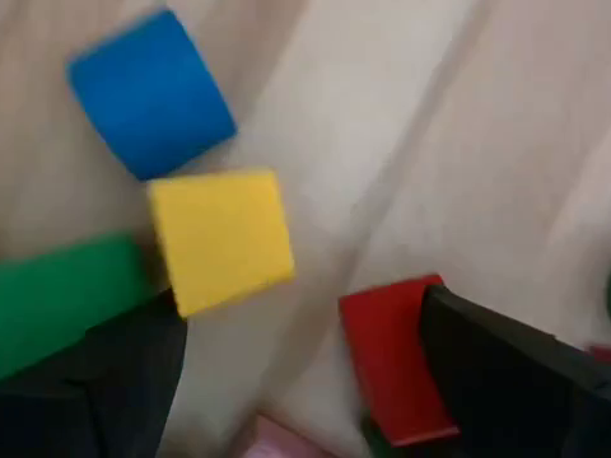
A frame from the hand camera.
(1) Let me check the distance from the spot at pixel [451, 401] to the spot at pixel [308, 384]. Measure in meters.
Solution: 0.038
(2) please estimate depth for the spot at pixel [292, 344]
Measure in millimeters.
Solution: 115
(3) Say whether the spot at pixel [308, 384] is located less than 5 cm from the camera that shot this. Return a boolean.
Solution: False
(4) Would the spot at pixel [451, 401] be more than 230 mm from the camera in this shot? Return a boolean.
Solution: False
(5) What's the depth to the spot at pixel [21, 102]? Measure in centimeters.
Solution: 10.4
